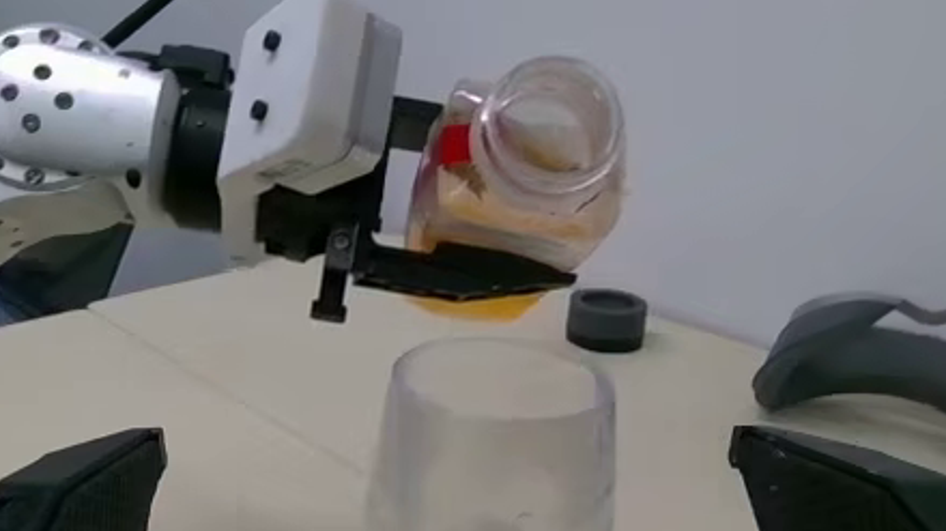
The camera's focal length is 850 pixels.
### Would the bottle go between two walls 4 cm apart?
[1] Yes [2] No
[2]

